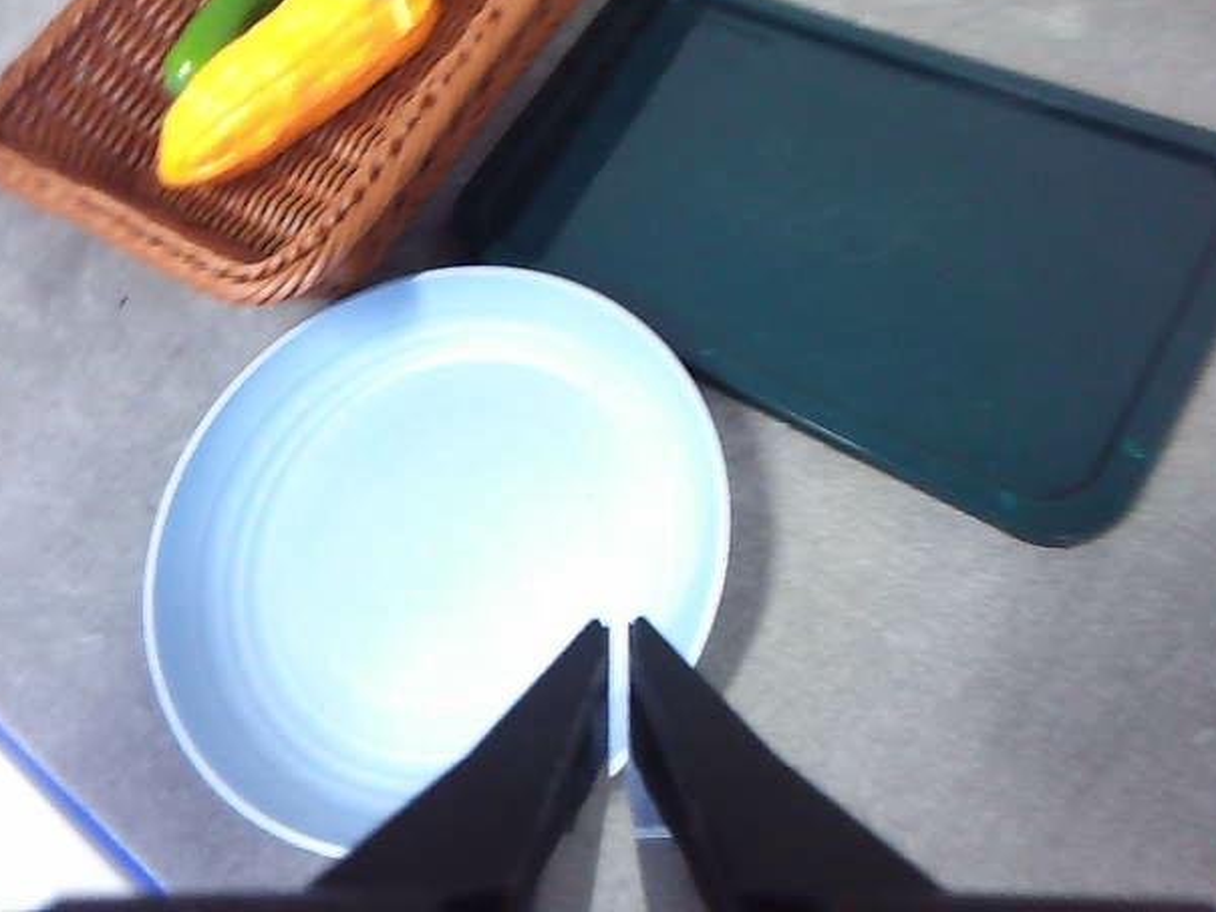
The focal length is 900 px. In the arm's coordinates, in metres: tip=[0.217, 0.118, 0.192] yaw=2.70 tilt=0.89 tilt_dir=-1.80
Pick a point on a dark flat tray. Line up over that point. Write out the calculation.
Dark flat tray: pixel (878, 250)
Going straight down, the gripper lands at: (749, 790)
Offset right in the image ~ 0.059 m
Offset up in the image ~ 0.179 m
Image right, in the arm's axes = (cos(yaw), sin(yaw)) = (cos(2.70), sin(2.70)) = (-0.904, 0.427)
Image up, in the arm's axes = (-sin(yaw), cos(yaw)) = (-0.427, -0.904)
Move = offset right * image right + offset up * image up = 0.059 * (-0.904, 0.427) + 0.179 * (-0.427, -0.904) = (-0.130, -0.137) m
Target = tip + move = (0.217, 0.118) + (-0.130, -0.137) = (0.087, -0.019) m
Distance to move = sqrt((-0.130)**2 + (-0.137)**2) = 0.189 m
Lined up to begin with (within 0.02 m)? 0.189 >= 0.02, so no
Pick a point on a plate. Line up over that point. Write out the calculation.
Plate: pixel (435, 548)
Going straight down, the gripper lands at: (749, 790)
Offset right in the image ~ -0.104 m
Offset up in the image ~ 0.079 m
Image right, in the arm's axes = (cos(yaw), sin(yaw)) = (cos(2.70), sin(2.70)) = (-0.904, 0.427)
Image up, in the arm's axes = (-sin(yaw), cos(yaw)) = (-0.427, -0.904)
Move = offset right * image right + offset up * image up = -0.104 * (-0.904, 0.427) + 0.079 * (-0.427, -0.904) = (0.060, -0.116) m
Target = tip + move = (0.217, 0.118) + (0.060, -0.116) = (0.277, 0.002) m
Distance to move = sqrt(0.060**2 + (-0.116)**2) = 0.131 m
Lined up to begin with (within 0.02 m)? 0.131 >= 0.02, so no
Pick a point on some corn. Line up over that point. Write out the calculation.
Corn: pixel (294, 55)
Going straight down, the gripper lands at: (749, 790)
Offset right in the image ~ -0.156 m
Offset up in the image ~ 0.266 m
Image right, in the arm's axes = (cos(yaw), sin(yaw)) = (cos(2.70), sin(2.70)) = (-0.904, 0.427)
Image up, in the arm's axes = (-sin(yaw), cos(yaw)) = (-0.427, -0.904)
Move = offset right * image right + offset up * image up = -0.156 * (-0.904, 0.427) + 0.266 * (-0.427, -0.904) = (0.027, -0.307) m
Target = tip + move = (0.217, 0.118) + (0.027, -0.307) = (0.244, -0.189) m
Distance to move = sqrt(0.027**2 + (-0.307)**2) = 0.308 m
Lined up to begin with (within 0.02 m)? 0.308 >= 0.02, so no
